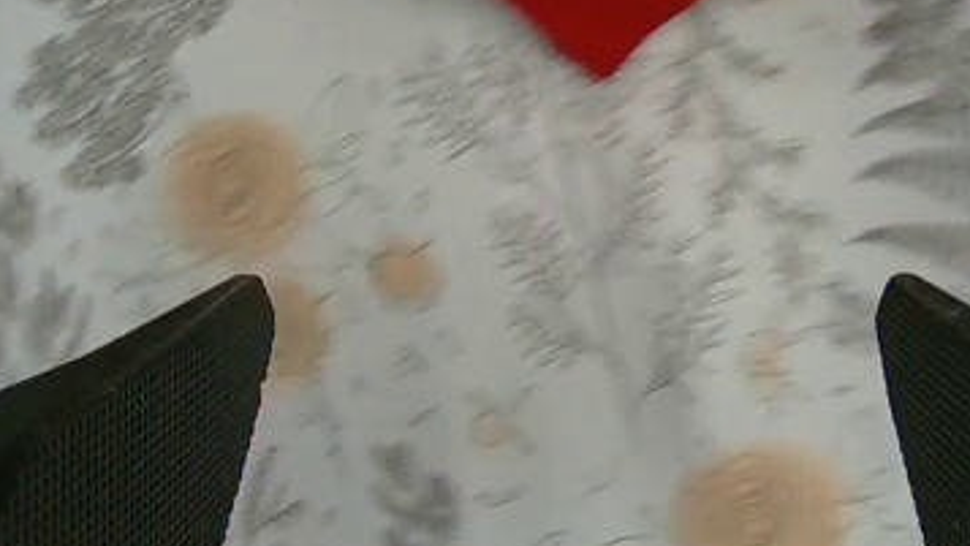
Counting only the direction the gripper points, the floral table cover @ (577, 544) is ahead of the jaw tips by 2.7 centimetres.
